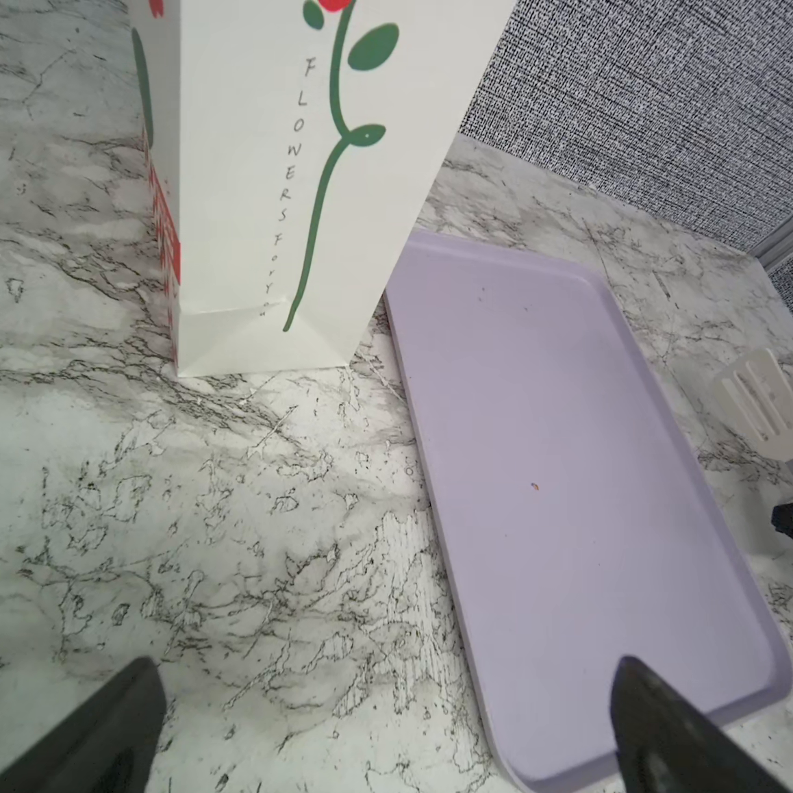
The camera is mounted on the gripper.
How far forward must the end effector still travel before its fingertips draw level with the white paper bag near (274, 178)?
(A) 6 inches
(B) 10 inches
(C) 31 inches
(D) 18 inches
A

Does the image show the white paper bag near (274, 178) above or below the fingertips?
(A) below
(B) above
B

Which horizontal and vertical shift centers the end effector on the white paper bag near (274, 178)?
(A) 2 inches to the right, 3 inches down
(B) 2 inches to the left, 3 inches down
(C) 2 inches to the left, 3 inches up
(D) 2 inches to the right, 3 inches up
C

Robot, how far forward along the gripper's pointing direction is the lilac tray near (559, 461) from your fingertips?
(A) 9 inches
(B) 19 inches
A

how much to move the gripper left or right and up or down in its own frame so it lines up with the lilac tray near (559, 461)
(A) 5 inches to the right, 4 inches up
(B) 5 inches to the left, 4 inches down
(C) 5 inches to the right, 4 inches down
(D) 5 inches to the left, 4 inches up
C

